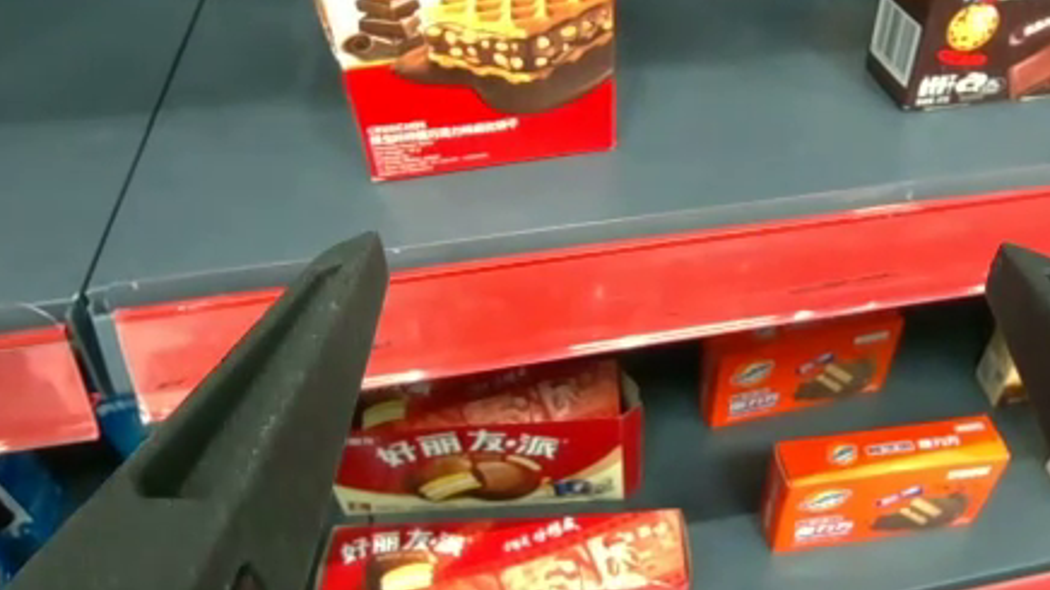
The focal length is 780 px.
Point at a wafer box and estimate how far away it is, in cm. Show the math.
Position in the image: (899, 480)
Opposite edges: (764, 500), (1005, 465)
Apparent size = √((1005 - 764)² + (500 - 465)²) = 244 px
Actual size ≈ 17.8 cm
Depth = focal length × actual size / apparent size = 780 × 17.8 / 244 = 56.9 cm
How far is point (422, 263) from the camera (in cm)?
28.0
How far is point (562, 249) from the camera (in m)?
0.28
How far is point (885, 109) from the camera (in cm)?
33.7
